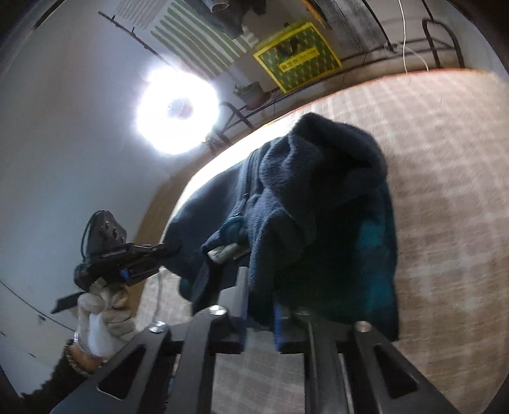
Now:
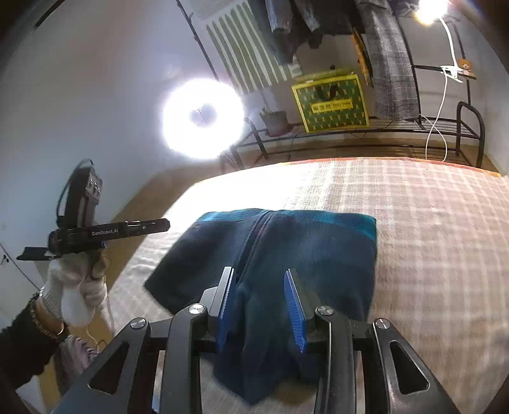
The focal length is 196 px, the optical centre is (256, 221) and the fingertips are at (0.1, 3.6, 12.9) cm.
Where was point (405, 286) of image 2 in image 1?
[429, 194]
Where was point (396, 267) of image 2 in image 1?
[411, 176]
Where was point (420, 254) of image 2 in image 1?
[433, 157]
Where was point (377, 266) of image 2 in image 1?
[390, 181]
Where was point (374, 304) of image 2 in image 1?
[399, 224]
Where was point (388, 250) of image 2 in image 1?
[396, 162]
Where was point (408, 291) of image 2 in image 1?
[434, 197]
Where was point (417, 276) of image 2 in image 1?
[438, 180]
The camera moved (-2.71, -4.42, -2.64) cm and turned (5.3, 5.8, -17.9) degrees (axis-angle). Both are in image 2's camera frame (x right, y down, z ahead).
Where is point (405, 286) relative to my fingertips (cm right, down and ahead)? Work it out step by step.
Same point in image 1: (429, 194)
Lens distortion: too large to triangulate
Depth by eye: about 19.0 cm
Right of the camera: about 19.4 cm
Down from the camera: about 8.6 cm
Offset = (right, down, depth) - fingertips = (19.4, 8.6, 19.0) - (0.1, 3.6, 12.9) = (19.3, 5.0, 6.1) cm
If I closed now, would that point be between the fingertips? no
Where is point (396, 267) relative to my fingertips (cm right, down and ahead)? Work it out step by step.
Same point in image 1: (411, 176)
Lens distortion: too large to triangulate
Depth by eye: about 21.6 cm
Right of the camera: about 19.5 cm
Down from the camera: about 6.4 cm
Offset = (right, down, depth) - fingertips = (19.5, 6.4, 21.6) - (0.1, 3.6, 12.9) = (19.4, 2.8, 8.7) cm
If I closed now, would that point be between the fingertips? no
